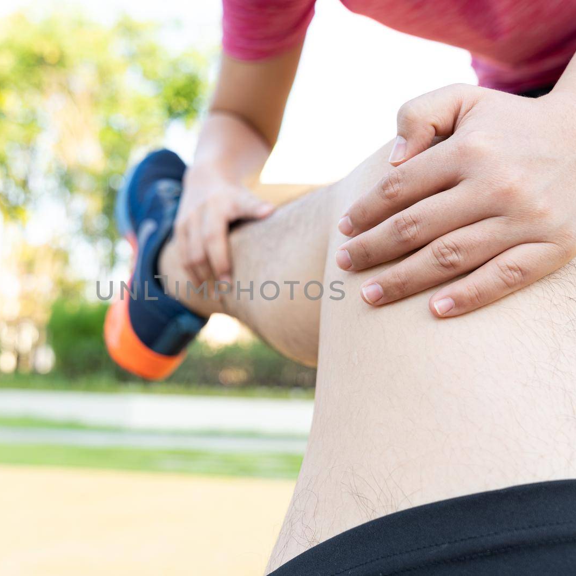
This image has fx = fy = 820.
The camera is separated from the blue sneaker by 0.928 meters.
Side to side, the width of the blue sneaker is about 0.098 meters.
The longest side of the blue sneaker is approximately 0.260 meters.
